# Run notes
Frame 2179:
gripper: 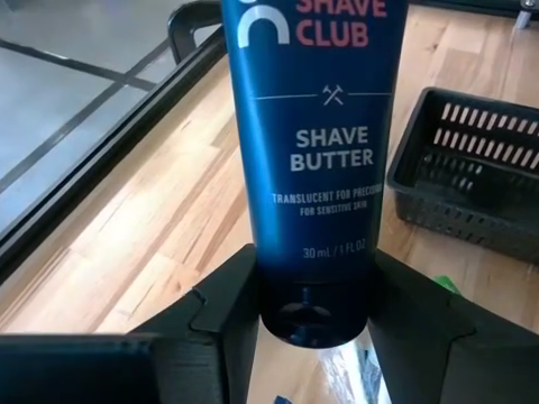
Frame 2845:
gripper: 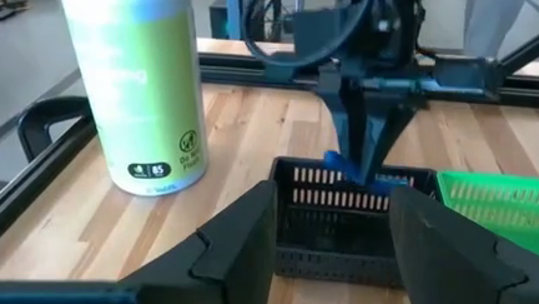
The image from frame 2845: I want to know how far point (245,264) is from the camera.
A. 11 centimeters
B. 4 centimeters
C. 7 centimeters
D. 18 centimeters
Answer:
C
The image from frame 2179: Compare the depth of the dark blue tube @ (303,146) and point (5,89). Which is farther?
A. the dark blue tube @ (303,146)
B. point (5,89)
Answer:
B
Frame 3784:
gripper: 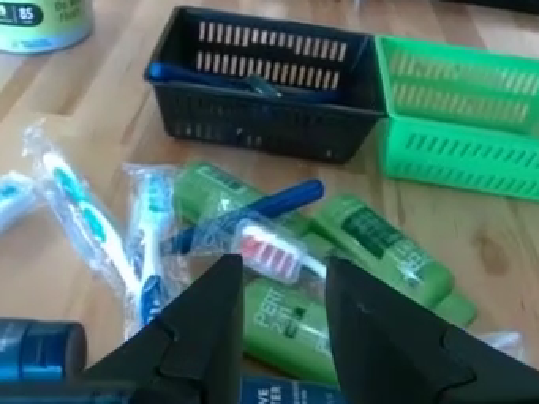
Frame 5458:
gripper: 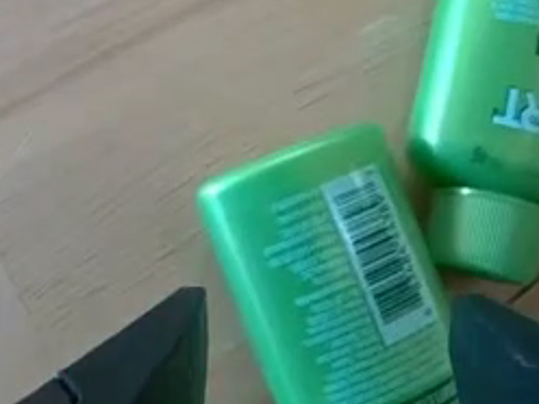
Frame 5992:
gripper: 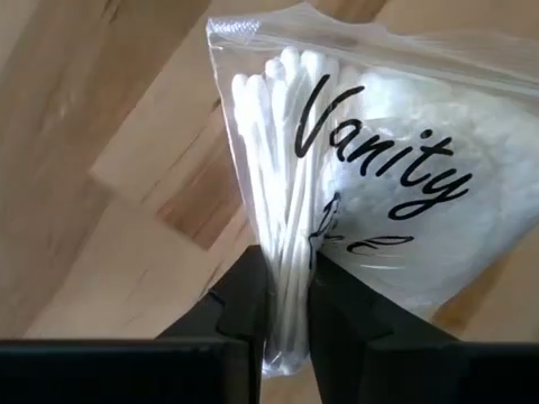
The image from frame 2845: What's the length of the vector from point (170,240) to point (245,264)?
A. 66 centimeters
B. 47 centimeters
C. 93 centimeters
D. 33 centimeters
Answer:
D
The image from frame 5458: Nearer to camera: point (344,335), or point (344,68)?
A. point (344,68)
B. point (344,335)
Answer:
B
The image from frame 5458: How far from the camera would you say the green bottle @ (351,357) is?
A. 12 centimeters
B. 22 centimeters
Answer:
A
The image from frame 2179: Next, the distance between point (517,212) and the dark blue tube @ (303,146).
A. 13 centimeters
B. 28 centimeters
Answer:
B
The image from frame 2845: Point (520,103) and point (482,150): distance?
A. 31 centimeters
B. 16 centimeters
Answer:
B
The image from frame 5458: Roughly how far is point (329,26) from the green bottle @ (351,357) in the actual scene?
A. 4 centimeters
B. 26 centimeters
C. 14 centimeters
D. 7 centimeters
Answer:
D
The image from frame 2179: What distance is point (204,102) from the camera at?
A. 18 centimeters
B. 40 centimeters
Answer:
B
